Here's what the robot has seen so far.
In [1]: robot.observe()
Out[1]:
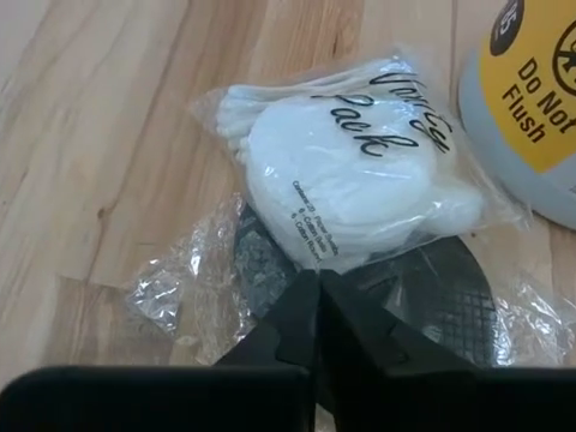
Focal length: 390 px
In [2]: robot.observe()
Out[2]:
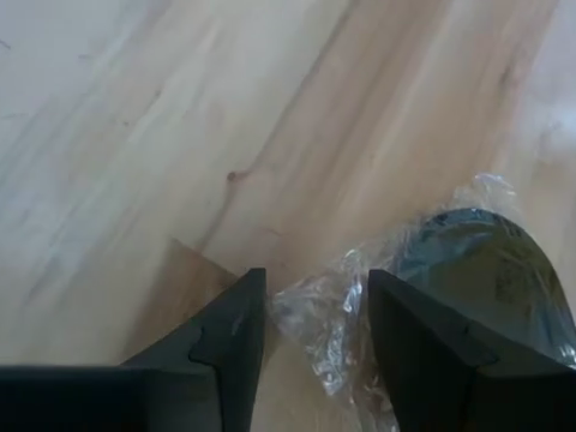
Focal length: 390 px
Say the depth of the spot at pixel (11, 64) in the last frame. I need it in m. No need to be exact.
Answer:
0.09
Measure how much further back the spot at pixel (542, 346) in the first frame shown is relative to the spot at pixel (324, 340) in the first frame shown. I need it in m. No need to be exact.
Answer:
0.05
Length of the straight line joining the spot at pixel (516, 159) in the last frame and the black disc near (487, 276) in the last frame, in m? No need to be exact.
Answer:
0.05
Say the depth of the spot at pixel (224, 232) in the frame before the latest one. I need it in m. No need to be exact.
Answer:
0.14
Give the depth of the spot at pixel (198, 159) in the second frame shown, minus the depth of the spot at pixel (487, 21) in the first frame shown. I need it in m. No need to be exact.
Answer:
-0.09
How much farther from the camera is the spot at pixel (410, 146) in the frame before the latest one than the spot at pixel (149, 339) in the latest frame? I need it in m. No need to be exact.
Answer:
0.03
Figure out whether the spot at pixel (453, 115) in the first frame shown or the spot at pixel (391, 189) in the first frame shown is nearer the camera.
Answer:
spot at pixel (391, 189) in the first frame shown
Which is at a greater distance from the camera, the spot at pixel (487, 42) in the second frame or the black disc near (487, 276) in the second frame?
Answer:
spot at pixel (487, 42) in the second frame
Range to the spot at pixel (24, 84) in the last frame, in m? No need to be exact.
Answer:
0.09
